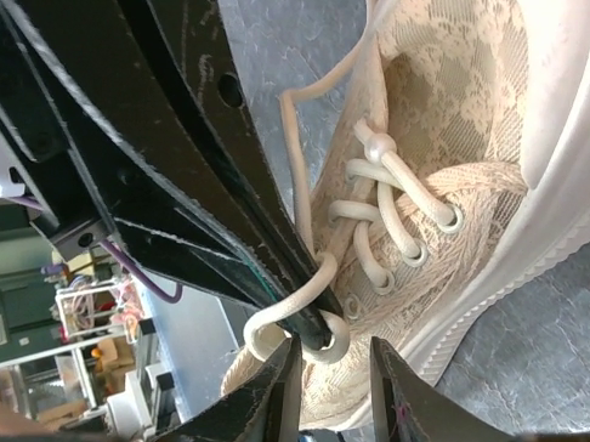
To be level with the shoe, the gripper must still advance 2.1 cm.
The TCP must translate sideways to align with the shoe, by 4.4 cm to the right.
